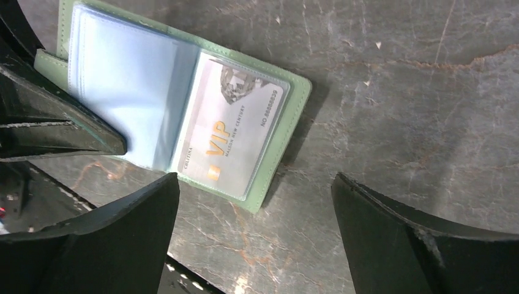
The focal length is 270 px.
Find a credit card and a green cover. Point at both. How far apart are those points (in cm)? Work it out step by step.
Credit card: pixel (237, 103), depth ≈ 17.2 cm
Green cover: pixel (49, 64), depth ≈ 16.4 cm
Gap in the image plane ≈ 11.9 cm
Depth gap = 17.2 - 16.4 = 0.8 cm
Total distance = √(gap in the image plane² + depth gap²) = √(11.9² + 0.8²) = 11.9 cm
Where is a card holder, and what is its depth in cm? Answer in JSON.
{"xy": [253, 78], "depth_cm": 16.6}
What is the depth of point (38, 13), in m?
0.333
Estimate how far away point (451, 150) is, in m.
0.149
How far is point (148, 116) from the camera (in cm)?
17.5
